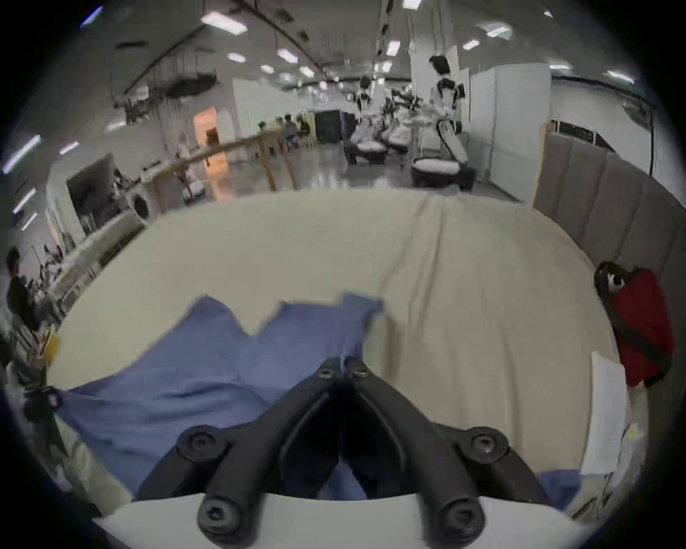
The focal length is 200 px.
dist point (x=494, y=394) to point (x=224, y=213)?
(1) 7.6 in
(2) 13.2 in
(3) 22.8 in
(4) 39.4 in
4
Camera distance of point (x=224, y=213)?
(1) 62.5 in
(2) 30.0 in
2
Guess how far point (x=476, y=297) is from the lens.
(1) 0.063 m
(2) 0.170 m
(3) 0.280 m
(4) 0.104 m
3
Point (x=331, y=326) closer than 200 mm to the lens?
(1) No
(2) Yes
1
